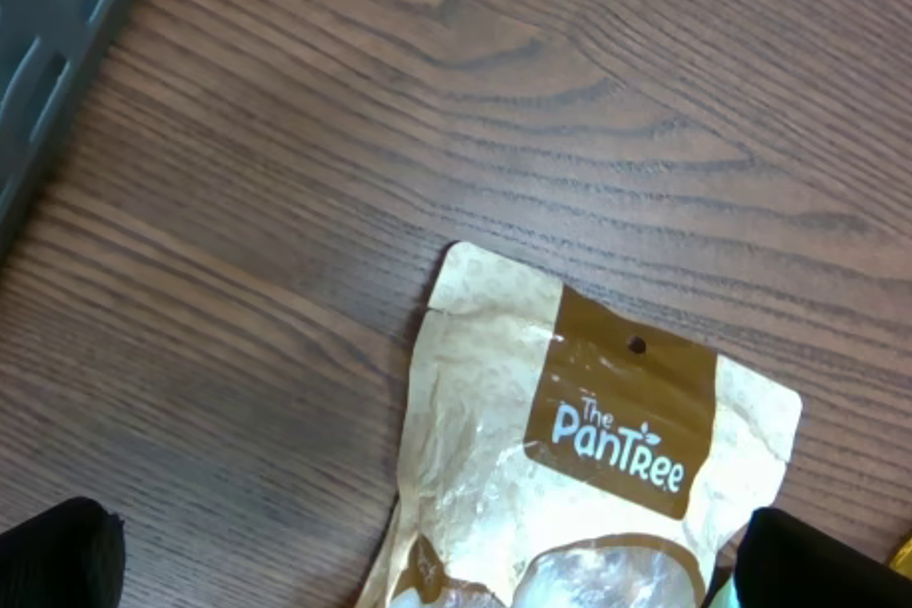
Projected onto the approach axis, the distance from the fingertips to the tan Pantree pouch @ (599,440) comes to 103 millimeters.
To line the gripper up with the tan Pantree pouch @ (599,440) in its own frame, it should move 60 millimeters right and 61 millimeters down.
